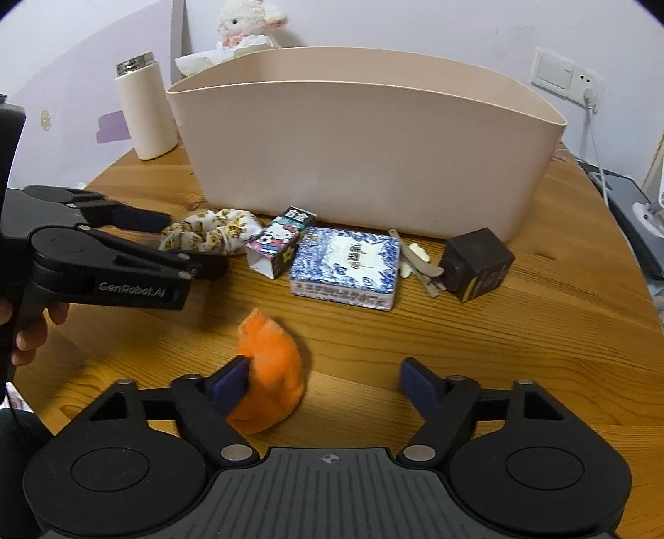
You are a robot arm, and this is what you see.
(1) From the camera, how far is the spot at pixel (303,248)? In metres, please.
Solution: 0.198 metres
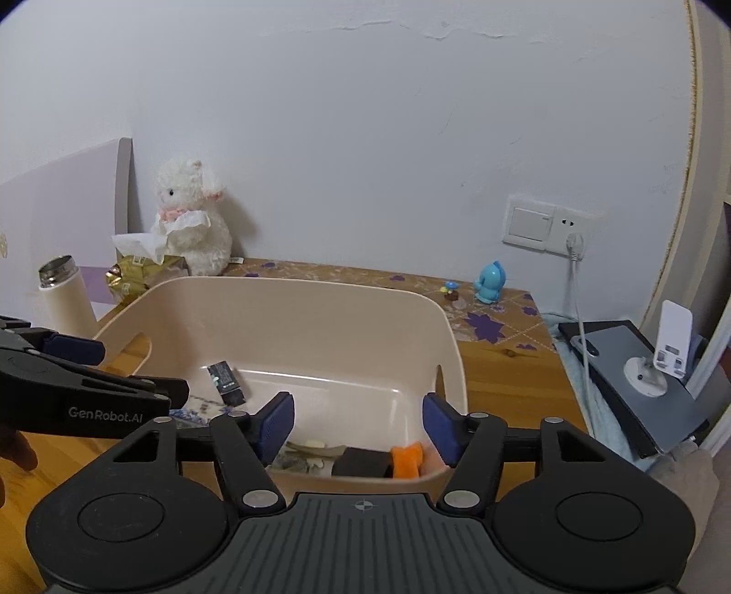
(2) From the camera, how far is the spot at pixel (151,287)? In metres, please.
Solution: 0.462 metres
